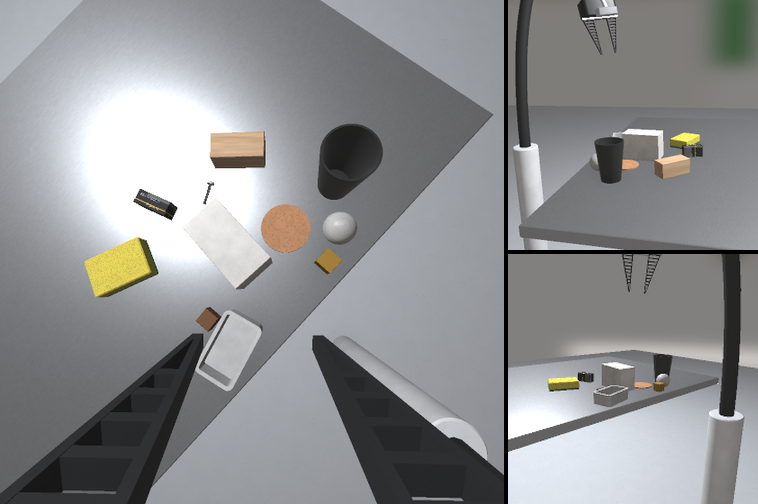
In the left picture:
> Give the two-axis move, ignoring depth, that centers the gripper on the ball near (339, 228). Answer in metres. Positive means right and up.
+0.131, +0.034
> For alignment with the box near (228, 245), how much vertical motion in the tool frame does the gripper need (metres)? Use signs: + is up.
+0.010
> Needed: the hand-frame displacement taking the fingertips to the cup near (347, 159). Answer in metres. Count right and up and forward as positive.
+0.153, +0.144, +0.345
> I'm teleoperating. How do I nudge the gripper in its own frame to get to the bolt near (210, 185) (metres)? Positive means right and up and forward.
-0.082, +0.107, +0.390
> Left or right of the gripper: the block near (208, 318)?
left
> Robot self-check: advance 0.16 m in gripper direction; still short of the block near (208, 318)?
yes
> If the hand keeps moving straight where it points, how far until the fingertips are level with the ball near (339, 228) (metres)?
0.302
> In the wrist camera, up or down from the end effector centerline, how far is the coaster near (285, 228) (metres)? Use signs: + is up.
+0.031
